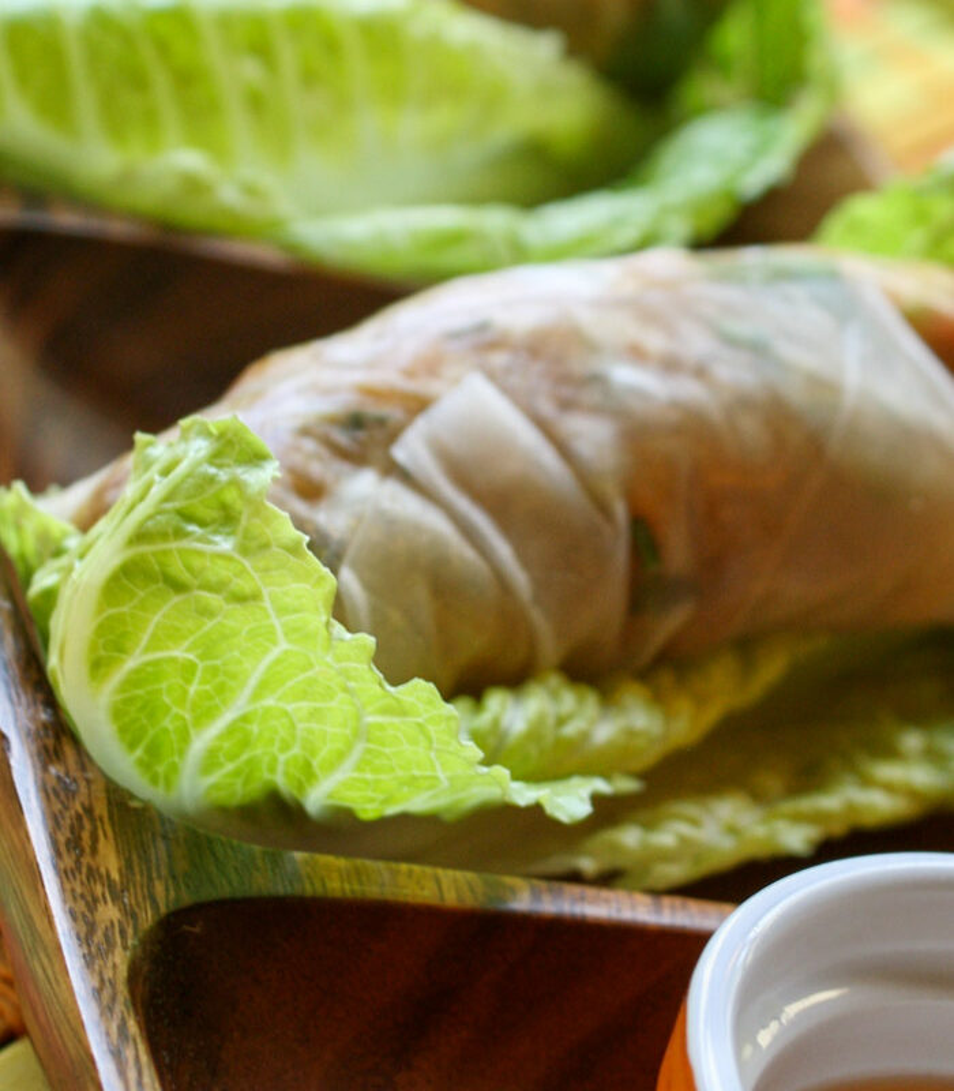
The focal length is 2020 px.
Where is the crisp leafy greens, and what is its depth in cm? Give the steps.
Location: (244, 659)
Edges: (85, 536), (567, 818)
Size in pixels = √((567 − 85)² + (818 − 536)²) = 558 px
Actual size ≈ 7.5 cm
Distance = focal length × actual size ÷ size in pixels = 2020 × 7.5 ÷ 558 = 27.2 cm
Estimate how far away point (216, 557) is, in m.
0.265
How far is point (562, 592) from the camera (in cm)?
33.5
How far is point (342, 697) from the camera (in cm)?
27.1
